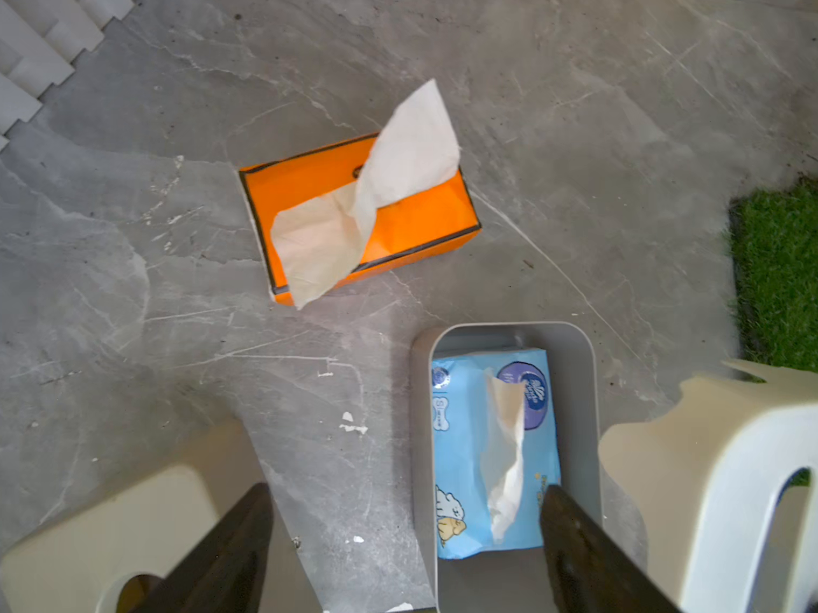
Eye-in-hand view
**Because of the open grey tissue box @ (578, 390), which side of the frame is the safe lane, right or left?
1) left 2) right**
1

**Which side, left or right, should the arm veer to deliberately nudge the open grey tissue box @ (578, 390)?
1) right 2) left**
1

